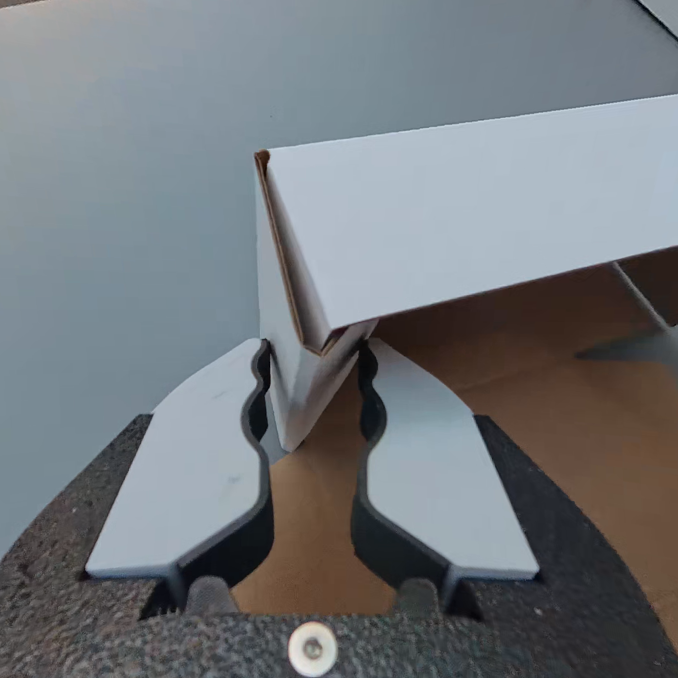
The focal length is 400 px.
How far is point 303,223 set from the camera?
0.299 ft

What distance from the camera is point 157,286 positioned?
192mm

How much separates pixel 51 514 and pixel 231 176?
0.660 ft

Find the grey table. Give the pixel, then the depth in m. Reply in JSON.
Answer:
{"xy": [47, 236], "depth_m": 0.191}

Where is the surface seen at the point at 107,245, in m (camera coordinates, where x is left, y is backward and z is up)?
(0.115, -0.195, 0.045)

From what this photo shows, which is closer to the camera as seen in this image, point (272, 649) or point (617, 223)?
point (272, 649)

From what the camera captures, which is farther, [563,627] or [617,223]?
[617,223]

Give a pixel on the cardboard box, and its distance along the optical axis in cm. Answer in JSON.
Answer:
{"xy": [483, 210], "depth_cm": 9.9}

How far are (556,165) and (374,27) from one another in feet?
0.829

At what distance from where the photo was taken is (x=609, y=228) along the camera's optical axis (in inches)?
4.04

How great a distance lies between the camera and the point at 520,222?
9.9 centimetres

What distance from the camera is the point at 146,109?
9.19 inches

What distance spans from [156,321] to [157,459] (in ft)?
0.403

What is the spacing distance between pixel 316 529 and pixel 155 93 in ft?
0.835

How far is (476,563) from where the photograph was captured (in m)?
0.061

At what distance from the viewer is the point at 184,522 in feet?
0.211

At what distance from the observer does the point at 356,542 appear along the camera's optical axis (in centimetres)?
7.6

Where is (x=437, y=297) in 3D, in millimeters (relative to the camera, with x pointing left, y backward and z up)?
(-20, -86, 8)
